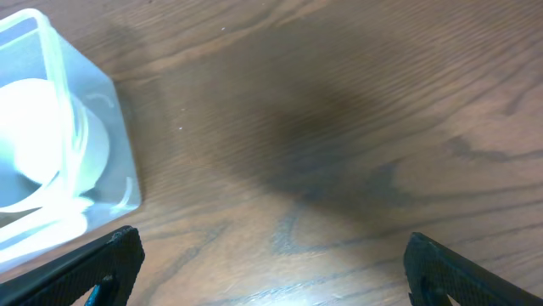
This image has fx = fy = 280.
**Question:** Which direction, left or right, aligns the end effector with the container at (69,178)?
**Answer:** Easy: left.

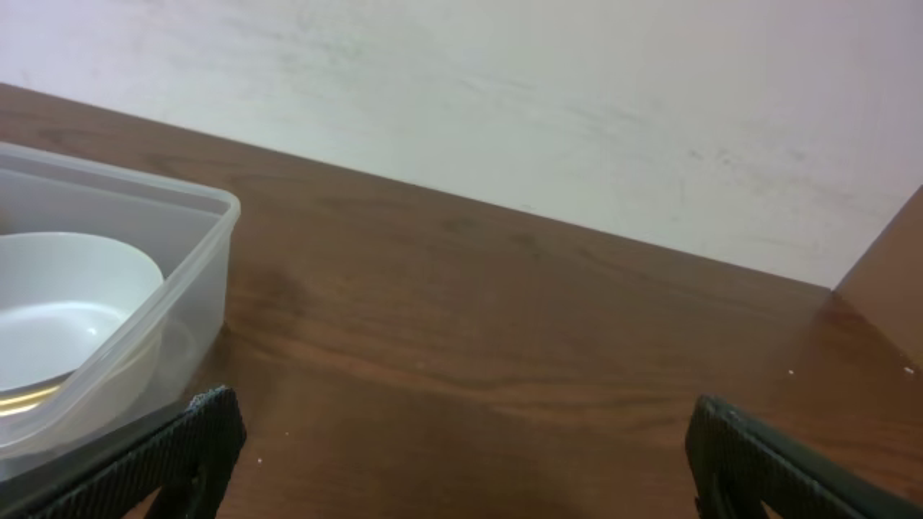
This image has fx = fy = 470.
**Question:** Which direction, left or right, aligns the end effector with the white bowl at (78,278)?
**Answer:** Easy: left.

